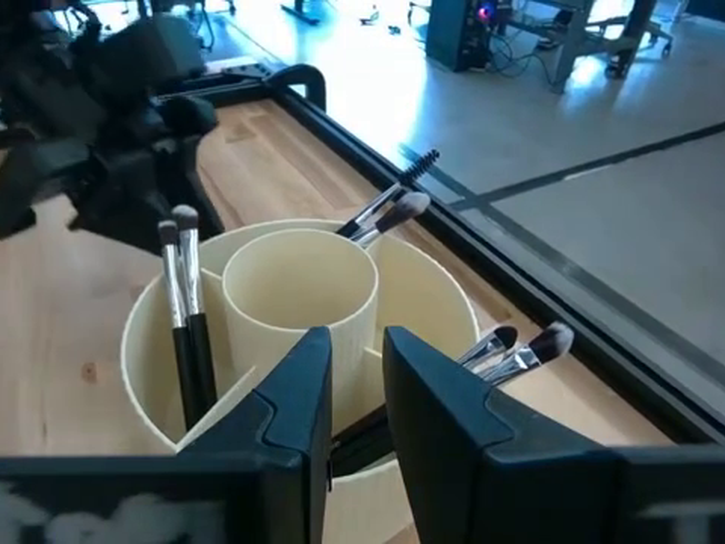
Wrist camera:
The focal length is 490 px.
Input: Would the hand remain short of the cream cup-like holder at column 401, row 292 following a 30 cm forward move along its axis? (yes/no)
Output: No
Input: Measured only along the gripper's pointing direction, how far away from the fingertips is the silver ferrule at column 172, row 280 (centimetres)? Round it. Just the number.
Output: 12
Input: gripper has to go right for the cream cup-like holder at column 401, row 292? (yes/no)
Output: Yes
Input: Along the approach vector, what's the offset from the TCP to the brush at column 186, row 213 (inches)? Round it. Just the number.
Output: 5
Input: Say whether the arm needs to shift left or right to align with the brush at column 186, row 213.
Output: left
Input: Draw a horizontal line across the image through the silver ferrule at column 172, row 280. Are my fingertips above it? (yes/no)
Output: No
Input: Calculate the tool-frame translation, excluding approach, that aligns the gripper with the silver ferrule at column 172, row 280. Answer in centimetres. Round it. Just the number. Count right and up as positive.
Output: [-8, -3]
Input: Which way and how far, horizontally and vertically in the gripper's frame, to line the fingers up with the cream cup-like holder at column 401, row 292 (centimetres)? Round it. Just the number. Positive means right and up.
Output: [3, -4]
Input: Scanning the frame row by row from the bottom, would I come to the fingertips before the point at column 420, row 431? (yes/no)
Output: No
